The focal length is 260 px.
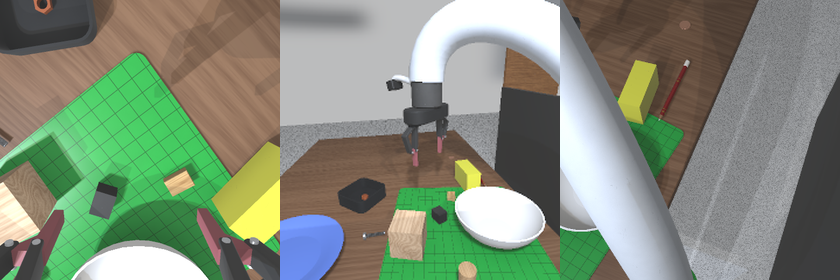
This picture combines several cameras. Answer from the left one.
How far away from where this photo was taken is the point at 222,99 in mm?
299

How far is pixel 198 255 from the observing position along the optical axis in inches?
13.77

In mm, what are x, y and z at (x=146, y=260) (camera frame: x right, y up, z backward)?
(8, -159, -345)

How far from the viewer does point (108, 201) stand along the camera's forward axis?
0.298m

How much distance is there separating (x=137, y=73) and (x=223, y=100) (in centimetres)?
10.3

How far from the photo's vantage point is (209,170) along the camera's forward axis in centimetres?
31.8

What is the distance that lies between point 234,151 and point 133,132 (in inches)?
4.83

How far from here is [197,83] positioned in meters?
0.293

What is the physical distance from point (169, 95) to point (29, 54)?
0.162 m

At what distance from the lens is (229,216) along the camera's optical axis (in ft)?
0.918

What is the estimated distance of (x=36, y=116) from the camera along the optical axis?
297mm

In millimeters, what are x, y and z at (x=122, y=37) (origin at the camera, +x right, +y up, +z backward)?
(-19, 110, -278)

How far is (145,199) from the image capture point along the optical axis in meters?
0.326

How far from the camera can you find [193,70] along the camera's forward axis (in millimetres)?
290

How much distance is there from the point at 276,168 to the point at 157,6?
0.675 feet

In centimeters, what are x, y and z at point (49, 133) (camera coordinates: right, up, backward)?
(-10.7, 0.8, -30.0)
